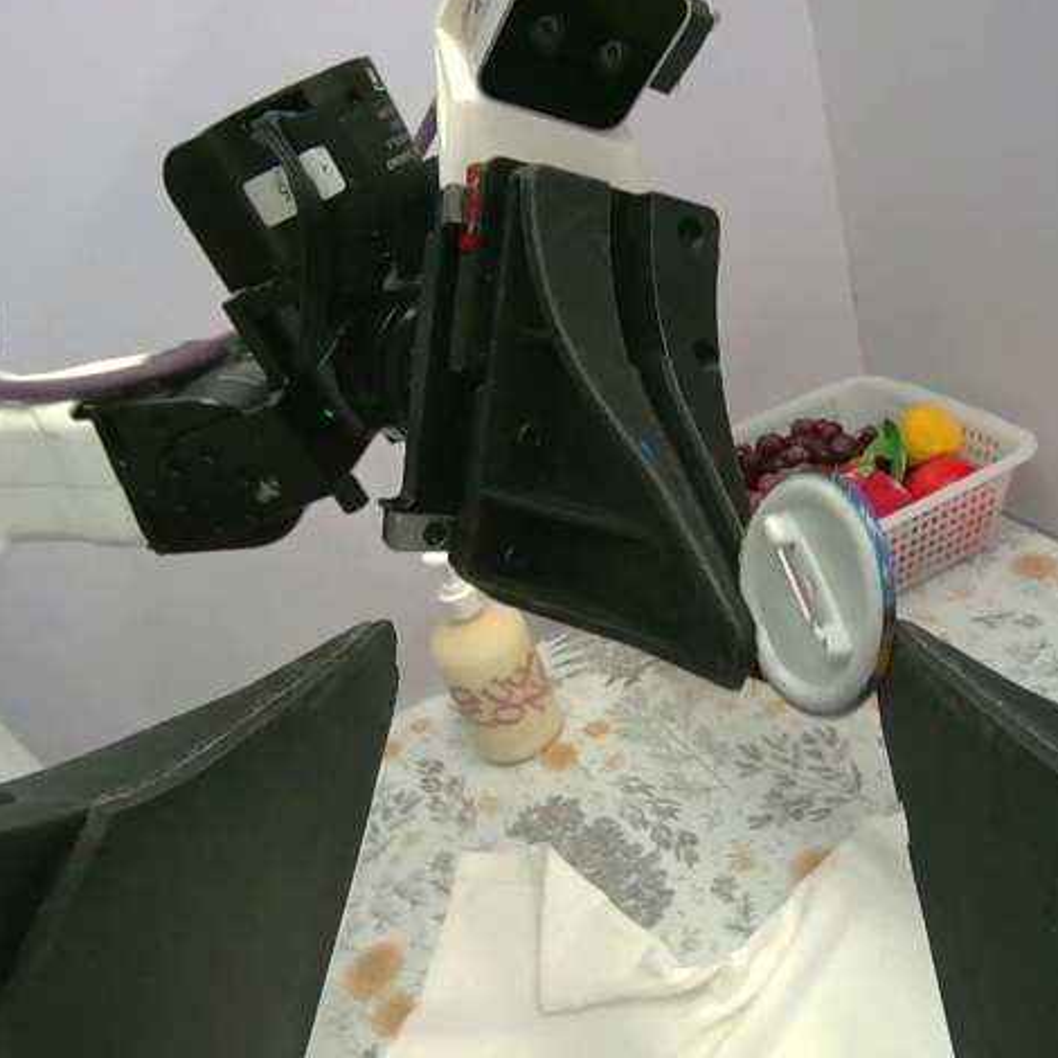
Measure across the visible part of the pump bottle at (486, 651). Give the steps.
True size: about 7.3 cm
Edge pixels: (440, 671), (530, 634)
Size in pixels = sqrt((530 - 440)^2 + (671 - 634)^2) = 97 px
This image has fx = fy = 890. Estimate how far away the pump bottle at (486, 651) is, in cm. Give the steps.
Depth = focal length * true size / size in pixels = 890 * 7.3 / 97 = 67.0 cm
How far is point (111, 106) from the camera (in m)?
0.618
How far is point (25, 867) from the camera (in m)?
0.060
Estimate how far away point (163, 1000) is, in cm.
7.7
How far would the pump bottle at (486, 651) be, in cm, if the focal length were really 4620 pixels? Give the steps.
Depth = focal length * true size / size in pixels = 4620 * 7.3 / 97 = 347.7 cm
